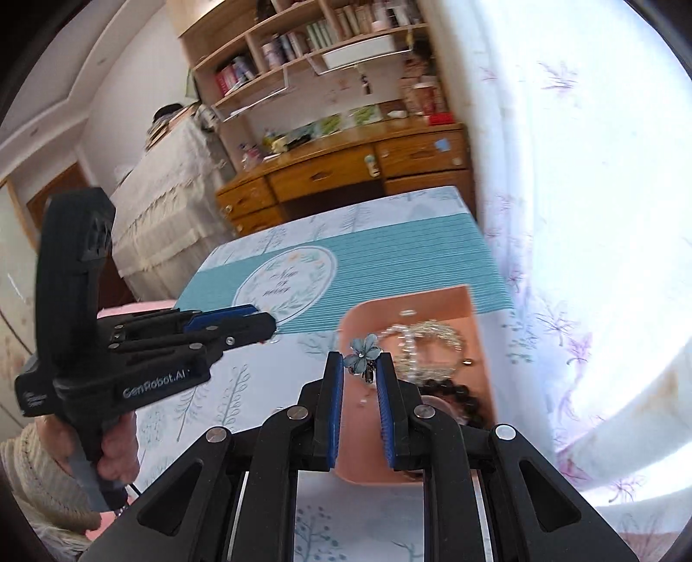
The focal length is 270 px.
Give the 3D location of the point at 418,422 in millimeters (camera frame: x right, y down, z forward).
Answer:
(19, 38, 72)

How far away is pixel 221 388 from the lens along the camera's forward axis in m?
0.313

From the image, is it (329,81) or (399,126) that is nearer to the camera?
(399,126)

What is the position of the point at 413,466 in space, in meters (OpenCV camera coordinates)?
(0.016, 0.049, 0.064)

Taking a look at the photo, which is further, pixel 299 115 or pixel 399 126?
pixel 299 115

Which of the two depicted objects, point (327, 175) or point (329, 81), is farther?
point (329, 81)

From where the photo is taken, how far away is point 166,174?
115.5 cm

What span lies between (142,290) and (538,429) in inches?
100.66

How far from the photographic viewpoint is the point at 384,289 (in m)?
0.356

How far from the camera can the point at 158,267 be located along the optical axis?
1.475 m

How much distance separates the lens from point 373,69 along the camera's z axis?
103.1 centimetres

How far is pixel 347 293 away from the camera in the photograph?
1.228ft

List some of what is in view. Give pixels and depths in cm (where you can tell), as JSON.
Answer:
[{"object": "wooden dresser", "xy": [346, 168], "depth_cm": 98.4}, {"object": "black bead bracelet", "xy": [459, 396]}, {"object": "pearl necklace", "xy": [426, 342]}]

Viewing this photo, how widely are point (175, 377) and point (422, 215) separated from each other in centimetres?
46.7

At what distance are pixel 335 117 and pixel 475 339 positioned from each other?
1527 mm

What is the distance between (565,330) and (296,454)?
457 millimetres

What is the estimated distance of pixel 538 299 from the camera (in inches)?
15.17

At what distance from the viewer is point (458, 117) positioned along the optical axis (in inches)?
31.66
